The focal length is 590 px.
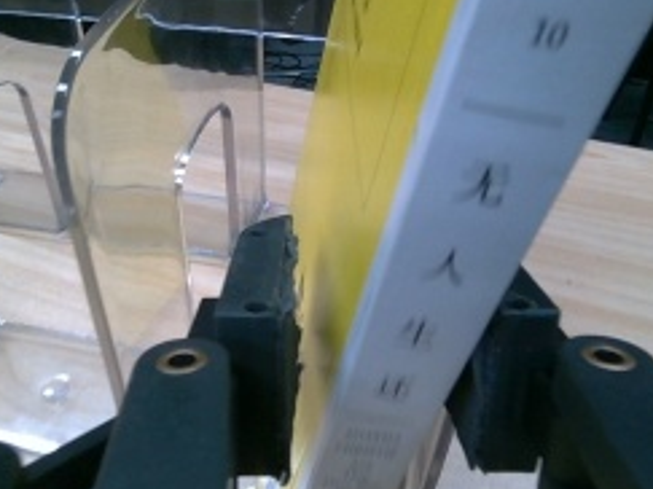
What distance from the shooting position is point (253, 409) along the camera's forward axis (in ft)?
0.252

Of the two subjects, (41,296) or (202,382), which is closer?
(202,382)

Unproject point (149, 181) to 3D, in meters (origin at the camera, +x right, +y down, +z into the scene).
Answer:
(-0.044, -0.016, 0.143)

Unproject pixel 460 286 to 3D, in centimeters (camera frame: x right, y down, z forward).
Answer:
(1.4, 0.4, 6.1)

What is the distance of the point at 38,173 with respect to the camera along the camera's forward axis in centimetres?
29.6

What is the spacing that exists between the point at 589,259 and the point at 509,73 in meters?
0.234

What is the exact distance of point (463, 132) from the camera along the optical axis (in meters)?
0.052

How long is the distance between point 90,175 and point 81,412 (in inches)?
4.23

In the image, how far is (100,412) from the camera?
0.190 m

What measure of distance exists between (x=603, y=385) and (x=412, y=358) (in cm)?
2.1

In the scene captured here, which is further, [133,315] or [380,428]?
[133,315]

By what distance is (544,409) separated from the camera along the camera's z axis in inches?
3.02

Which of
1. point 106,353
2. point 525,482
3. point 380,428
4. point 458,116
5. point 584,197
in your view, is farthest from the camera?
point 584,197

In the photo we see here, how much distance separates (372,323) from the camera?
6.5 cm

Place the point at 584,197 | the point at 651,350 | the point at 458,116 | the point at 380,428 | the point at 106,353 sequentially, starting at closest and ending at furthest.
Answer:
the point at 458,116, the point at 380,428, the point at 106,353, the point at 651,350, the point at 584,197

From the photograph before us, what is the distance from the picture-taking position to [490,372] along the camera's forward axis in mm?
76

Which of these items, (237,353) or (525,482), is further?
(525,482)

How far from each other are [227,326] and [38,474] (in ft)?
0.083

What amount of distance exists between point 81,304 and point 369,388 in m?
0.186

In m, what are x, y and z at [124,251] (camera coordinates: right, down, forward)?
(-0.046, 0.001, 0.133)

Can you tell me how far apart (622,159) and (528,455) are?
292 millimetres

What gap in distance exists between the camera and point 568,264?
257 millimetres

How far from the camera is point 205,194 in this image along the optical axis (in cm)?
27.9
